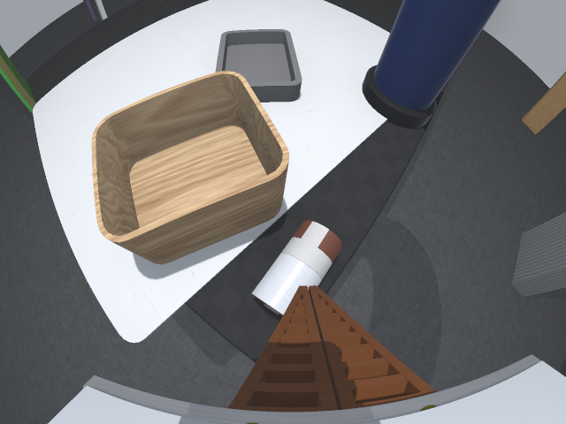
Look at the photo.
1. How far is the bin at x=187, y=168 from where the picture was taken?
0.201 m
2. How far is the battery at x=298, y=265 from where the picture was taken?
0.151 m
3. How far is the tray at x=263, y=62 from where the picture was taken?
0.260 m
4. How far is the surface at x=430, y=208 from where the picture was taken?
1.013 m
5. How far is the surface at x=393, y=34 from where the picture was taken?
0.180 m
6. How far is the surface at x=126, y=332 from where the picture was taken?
0.151 m
